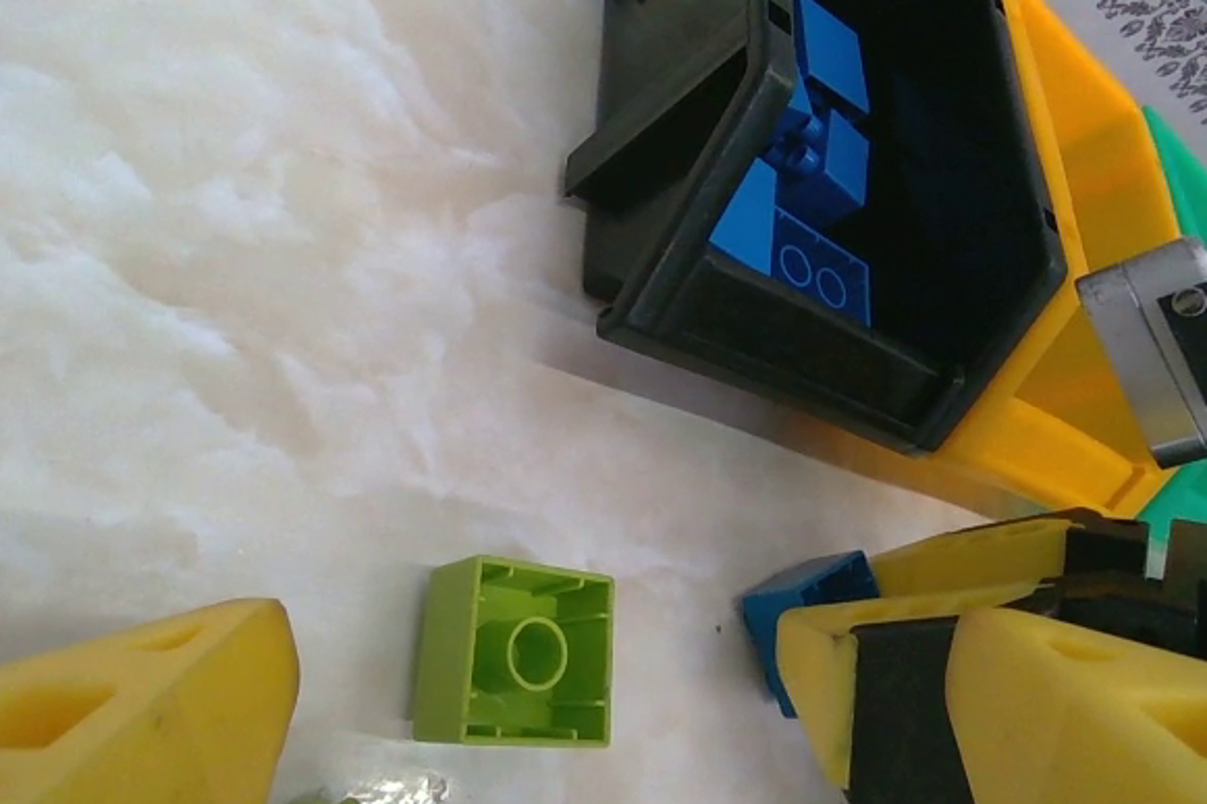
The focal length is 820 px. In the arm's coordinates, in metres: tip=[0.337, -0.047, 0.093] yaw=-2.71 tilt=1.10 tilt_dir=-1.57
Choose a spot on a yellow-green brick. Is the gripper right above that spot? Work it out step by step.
Yellow-green brick: at (516, 649)
Spot straight below the gripper: (345, 691)
Error right in the picture ≈ 0.027 m
Error up in the picture ≈ 0.008 m
Picture right, in the arm's axes = (cos(yaw), sin(yaw)) = (cos(-2.71), sin(-2.71)) = (-0.908, -0.418)
Picture up, in the arm's axes = (-sin(yaw), cos(yaw)) = (0.418, -0.908)
Move = error right × picture right + error up × picture up = 0.027 × (-0.908, -0.418) + 0.008 × (0.418, -0.908) = (-0.021, -0.019) m
Target = tip + move = (0.337, -0.047) + (-0.021, -0.019) = (0.316, -0.066) m
Distance to move = √((-0.021)² + (-0.019)²) = 0.028 m
Lined up (within 0.02 m)? 0.028 ≥ 0.02, so no
